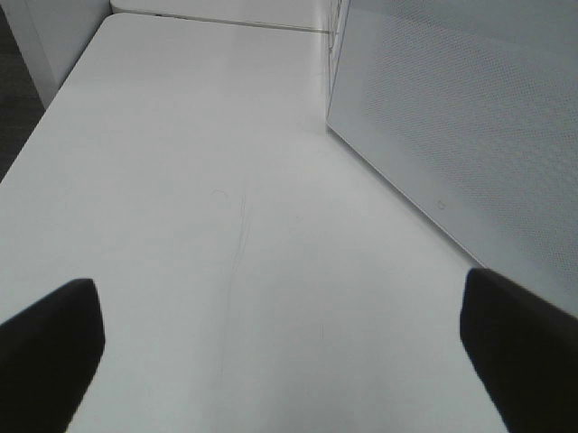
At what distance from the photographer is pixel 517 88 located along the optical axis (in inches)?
12.69

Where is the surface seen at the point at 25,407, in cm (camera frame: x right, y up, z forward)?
(-5.1, -4.1, 8.7)

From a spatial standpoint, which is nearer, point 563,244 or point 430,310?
point 563,244

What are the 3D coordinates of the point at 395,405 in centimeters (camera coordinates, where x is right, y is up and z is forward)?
(8.2, -15.9, 34.2)

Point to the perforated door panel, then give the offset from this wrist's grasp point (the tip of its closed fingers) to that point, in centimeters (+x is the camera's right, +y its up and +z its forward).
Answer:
(469, 125), offset (15.0, 9.0, 24.8)

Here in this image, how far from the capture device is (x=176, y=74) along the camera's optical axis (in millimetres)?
606

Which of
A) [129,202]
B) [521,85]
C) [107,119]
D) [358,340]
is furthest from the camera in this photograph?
[107,119]

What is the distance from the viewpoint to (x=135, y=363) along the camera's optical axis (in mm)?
349

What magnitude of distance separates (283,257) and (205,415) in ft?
0.49

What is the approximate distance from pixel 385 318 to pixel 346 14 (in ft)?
0.96

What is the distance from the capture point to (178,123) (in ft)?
1.77

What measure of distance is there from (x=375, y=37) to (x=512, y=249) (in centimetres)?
22.7

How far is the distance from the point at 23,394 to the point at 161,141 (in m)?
0.45

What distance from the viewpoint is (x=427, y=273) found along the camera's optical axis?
422 millimetres

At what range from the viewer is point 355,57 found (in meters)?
0.46

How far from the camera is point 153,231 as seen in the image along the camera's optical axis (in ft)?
1.42

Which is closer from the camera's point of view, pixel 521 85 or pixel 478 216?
pixel 521 85

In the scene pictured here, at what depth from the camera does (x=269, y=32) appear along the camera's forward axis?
0.69 metres
